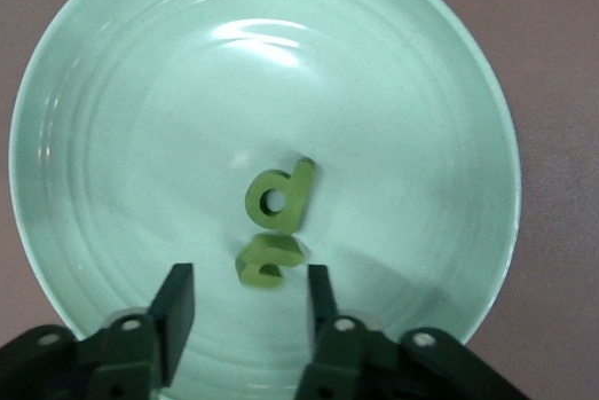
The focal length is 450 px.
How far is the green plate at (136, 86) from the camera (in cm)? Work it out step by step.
Actual size ≈ 19.8 cm
Edges: (23, 243), (493, 74)
Size in the image = √((493 − 23)² + (243 − 74)²) = 499 px
Distance from the camera = focal length × actual size ÷ size in the image = 450 × 19.8 ÷ 499 = 17.9 cm
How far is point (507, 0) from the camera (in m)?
0.168
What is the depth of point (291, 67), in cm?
18.1
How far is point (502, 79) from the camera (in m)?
0.173
